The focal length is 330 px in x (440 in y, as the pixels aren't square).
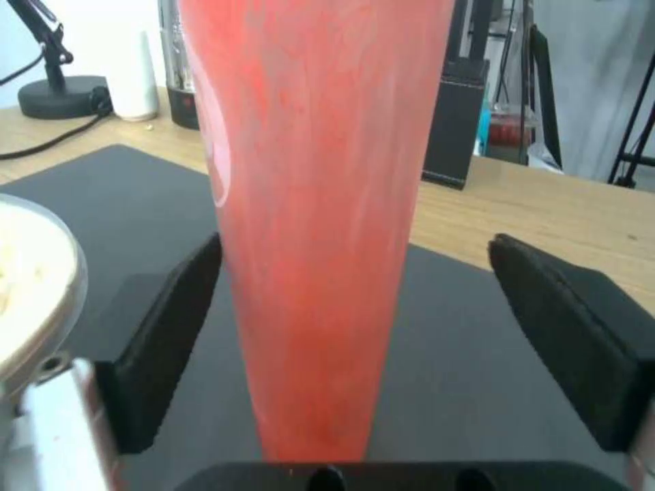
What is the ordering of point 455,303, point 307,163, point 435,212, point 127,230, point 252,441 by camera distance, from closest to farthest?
point 307,163 < point 252,441 < point 455,303 < point 127,230 < point 435,212

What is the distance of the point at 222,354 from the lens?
0.202 m

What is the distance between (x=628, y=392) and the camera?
72 mm

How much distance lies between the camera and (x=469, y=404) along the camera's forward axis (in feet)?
0.608

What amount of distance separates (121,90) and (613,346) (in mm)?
607

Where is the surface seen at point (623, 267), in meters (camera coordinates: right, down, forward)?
(0.260, 0.015, 0.291)

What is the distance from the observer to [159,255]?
0.273 metres

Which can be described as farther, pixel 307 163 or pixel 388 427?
pixel 388 427

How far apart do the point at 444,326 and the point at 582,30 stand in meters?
2.723

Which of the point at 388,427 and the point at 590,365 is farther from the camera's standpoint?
the point at 388,427

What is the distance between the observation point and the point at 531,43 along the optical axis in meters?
2.062

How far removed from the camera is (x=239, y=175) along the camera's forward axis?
0.085 metres

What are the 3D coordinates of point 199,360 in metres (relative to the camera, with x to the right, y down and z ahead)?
(-0.078, 0.053, 0.199)

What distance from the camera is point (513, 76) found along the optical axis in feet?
7.816

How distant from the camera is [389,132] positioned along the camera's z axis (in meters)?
0.079

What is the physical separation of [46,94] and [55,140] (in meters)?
0.141

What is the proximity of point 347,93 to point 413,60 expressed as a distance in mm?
17

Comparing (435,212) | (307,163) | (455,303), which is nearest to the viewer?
(307,163)

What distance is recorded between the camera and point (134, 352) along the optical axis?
0.074 m

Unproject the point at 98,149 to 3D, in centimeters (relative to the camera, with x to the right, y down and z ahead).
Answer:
(-30.8, -9.6, 43.7)

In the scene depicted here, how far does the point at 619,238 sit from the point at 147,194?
480 mm

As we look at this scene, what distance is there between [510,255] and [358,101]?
7.3 centimetres
